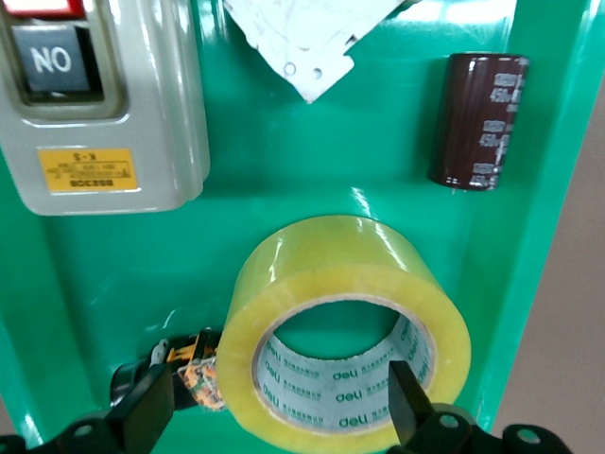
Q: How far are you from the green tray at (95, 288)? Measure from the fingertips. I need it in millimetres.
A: 112 mm
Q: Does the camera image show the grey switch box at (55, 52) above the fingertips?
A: yes
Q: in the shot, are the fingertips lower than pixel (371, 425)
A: no
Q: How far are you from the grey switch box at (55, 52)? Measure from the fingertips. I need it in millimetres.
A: 143 mm
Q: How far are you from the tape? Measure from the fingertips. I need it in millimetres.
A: 39 mm
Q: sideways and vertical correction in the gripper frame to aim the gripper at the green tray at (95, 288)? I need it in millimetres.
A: left: 103 mm, up: 28 mm
